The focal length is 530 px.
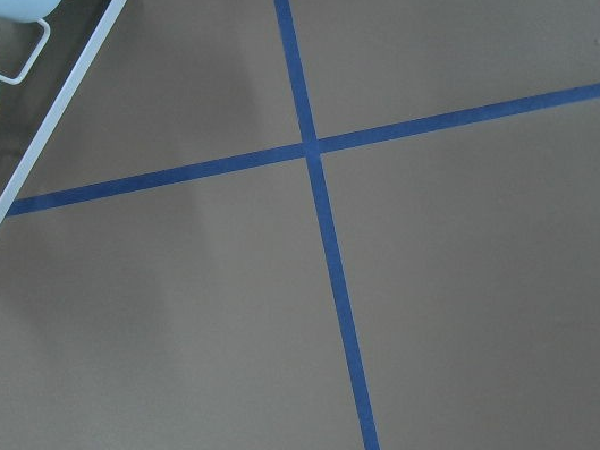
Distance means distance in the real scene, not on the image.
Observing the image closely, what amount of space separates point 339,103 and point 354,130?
2.1 cm

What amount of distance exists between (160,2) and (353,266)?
219mm

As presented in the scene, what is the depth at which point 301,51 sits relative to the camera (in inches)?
14.16

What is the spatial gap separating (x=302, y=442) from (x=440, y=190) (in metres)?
0.196

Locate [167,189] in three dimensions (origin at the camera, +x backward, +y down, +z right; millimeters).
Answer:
(-359, -23, -89)

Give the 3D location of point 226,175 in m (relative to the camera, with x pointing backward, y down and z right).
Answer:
(-0.359, -0.033, -0.049)

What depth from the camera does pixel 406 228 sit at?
1.169 ft

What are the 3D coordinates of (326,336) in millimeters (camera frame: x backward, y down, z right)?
(-356, 76, 18)

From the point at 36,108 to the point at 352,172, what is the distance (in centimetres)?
21.4

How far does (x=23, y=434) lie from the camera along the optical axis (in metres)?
0.358

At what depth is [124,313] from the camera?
0.358 m

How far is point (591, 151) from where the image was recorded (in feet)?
1.166

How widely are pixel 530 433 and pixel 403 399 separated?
0.091 m

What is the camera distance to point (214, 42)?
14.19 inches

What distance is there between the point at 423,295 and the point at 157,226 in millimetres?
186

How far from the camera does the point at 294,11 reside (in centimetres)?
36.0

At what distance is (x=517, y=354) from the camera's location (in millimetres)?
354

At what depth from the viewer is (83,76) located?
0.360 meters
